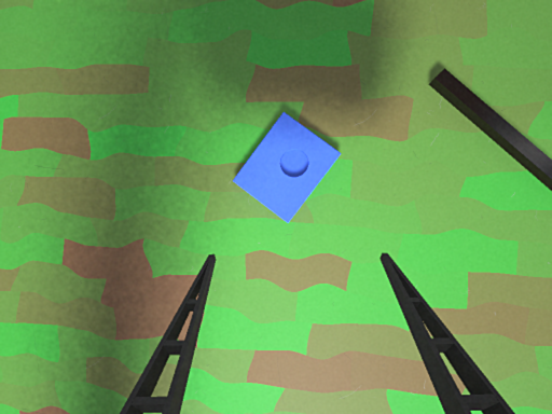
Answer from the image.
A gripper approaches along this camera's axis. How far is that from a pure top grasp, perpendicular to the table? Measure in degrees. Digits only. 5
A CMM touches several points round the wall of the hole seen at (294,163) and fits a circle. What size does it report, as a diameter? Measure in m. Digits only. 0.023
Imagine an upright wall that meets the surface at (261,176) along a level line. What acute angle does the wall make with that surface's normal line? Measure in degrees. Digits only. 0
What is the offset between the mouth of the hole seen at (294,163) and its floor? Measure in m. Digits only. 0.004
